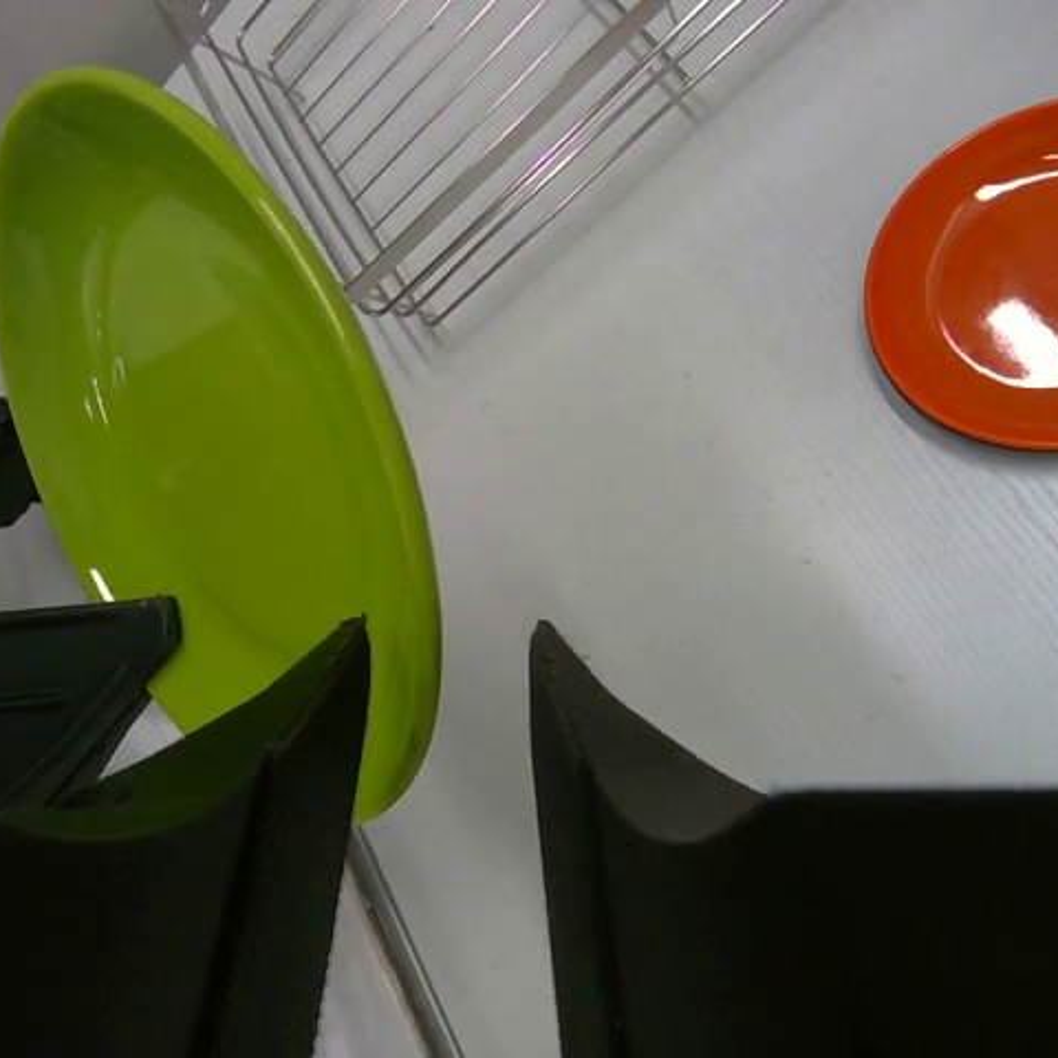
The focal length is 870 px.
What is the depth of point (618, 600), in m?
0.454
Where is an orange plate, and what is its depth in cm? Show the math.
Location: (1030, 263)
Endpoints: (1028, 111), (1028, 448)
Apparent size = 448 - 111 = 337 px
Real size ≈ 14.9 cm
Depth = focal length · real size / apparent size = 870 · 14.9 / 337 = 38.5 cm
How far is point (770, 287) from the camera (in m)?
0.436
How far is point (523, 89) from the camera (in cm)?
53.1
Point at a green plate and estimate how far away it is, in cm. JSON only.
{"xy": [217, 452], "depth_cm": 20.0}
